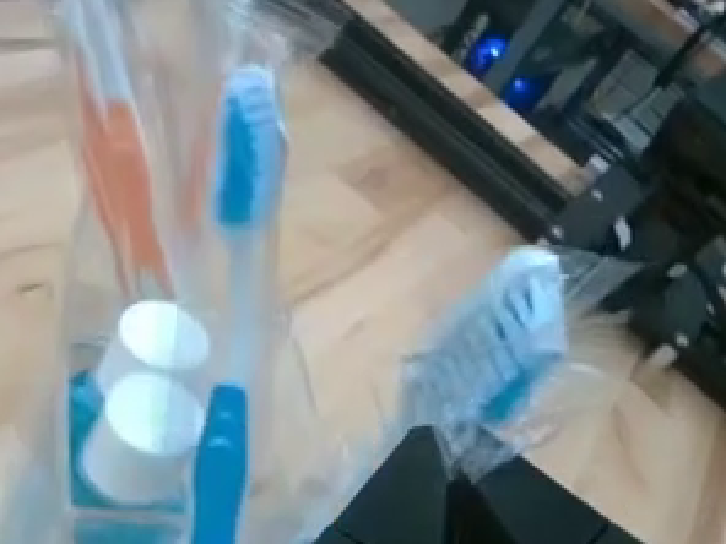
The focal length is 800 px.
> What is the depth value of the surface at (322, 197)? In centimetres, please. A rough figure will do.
46cm
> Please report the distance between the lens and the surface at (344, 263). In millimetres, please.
424mm
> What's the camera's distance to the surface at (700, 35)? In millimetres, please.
1579mm
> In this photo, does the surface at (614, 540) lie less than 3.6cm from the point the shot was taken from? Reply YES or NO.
NO
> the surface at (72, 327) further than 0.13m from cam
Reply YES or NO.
YES
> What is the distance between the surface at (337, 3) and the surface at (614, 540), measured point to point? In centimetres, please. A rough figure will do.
61cm
